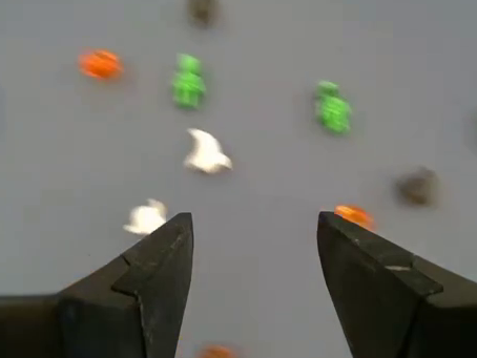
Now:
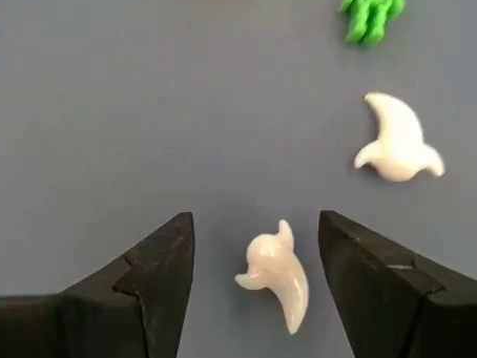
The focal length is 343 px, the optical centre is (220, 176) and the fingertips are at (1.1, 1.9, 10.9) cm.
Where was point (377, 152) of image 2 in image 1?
[195, 158]
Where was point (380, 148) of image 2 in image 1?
[196, 156]
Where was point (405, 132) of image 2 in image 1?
[206, 147]
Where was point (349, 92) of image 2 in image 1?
[180, 131]
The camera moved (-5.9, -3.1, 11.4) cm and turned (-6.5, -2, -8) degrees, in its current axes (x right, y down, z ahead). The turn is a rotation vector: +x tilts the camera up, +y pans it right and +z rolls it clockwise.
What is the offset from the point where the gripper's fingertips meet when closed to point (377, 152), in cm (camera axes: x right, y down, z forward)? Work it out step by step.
Same point in image 1: (195, 158)
Lens distortion: small
With the camera's turn undone = (195, 158) rotated by (6.5, 2, 8) degrees = (212, 116)
Disparity in x = 212 - 377 = -165 px
Pixels from centre = 212 - 220 = -8 px
Depth = (focal length * move right - pixels from centre * move ahead) / disparity = (343 * (-5.9) - (-8) * 11.4) / (-165) = (-2023.7 - (-91.2)) / (-165) = -1932.5 / (-165) = 11.7 cm
Right of the camera = (x - centre x) * depth / focal length = (377 - 220) * 11.7 / 343 = 5.4 cm
Down from the camera = (y - centre y) * depth / focal length = (152 - 176) * 11.7 / 343 = -0.8 cm
From the fingertips = (right, down, depth) - fingertips = (5.4, -0.8, 11.7) - (1.1, 1.9, 10.9) = (4.3, -2.7, 0.8) cm
Is that point where the fingertips would close? no
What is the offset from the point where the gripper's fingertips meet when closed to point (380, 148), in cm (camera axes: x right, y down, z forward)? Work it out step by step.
Same point in image 1: (196, 156)
Lens distortion: small
With the camera's turn undone = (196, 156) rotated by (6.5, 2, 8) degrees = (214, 114)
Disparity in x = 214 - 380 = -166 px
Pixels from centre = 214 - 220 = -6 px
Depth = (focal length * move right - pixels from centre * move ahead) / disparity = (343 * (-5.9) - (-6) * 11.4) / (-166) = (-2023.7 - (-68.4)) / (-166) = -1955.3 / (-166) = 11.8 cm
Right of the camera = (x - centre x) * depth / focal length = (380 - 220) * 11.8 / 343 = 5.5 cm
Down from the camera = (y - centre y) * depth / focal length = (148 - 176) * 11.8 / 343 = -1.0 cm
From the fingertips = (right, down, depth) - fingertips = (5.5, -1.0, 11.8) - (1.1, 1.9, 10.9) = (4.4, -2.9, 0.9) cm
Is that point where the fingertips would close? no
